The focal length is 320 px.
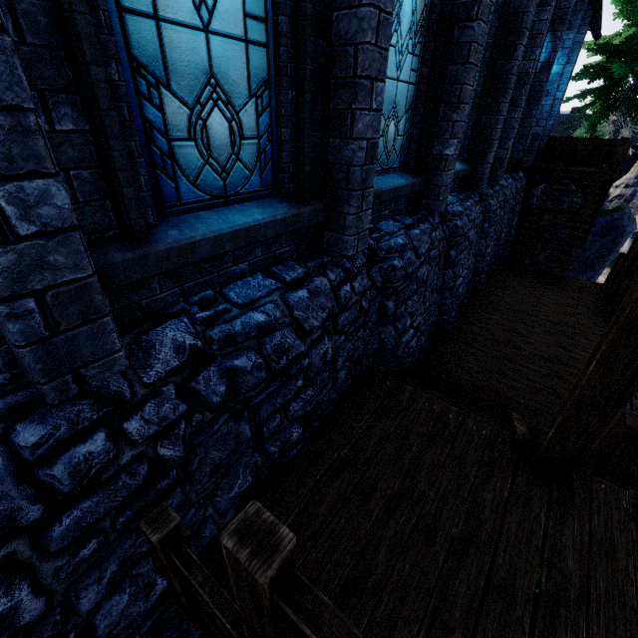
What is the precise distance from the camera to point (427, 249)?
5520 millimetres

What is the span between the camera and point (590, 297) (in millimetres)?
9602

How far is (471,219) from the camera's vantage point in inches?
291

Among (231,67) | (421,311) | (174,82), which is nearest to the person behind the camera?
(174,82)

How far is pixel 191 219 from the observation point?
2488mm

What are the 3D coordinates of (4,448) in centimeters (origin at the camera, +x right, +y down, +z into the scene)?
(-162, 67, 165)

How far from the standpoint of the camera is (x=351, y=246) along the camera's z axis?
147 inches

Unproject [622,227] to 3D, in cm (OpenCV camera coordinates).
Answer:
(1467, -441, 1542)

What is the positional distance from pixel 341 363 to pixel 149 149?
287 cm

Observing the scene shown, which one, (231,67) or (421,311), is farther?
(421,311)

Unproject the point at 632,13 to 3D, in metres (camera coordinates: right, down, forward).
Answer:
(13.33, -12.99, 13.56)

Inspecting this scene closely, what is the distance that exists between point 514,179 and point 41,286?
14.1 m

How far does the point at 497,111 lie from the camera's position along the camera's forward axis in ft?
23.2

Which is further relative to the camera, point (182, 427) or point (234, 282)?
point (234, 282)

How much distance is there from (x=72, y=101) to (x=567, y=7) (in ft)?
44.6

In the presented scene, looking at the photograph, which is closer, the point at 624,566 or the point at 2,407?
the point at 2,407

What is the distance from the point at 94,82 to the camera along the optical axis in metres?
1.67

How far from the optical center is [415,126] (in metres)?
4.95

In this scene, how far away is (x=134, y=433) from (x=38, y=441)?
465 mm

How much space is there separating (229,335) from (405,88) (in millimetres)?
4267

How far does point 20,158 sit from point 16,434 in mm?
1364

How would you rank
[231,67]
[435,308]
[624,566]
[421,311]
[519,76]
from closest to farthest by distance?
[231,67], [624,566], [421,311], [435,308], [519,76]

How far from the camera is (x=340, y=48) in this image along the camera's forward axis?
2.92m
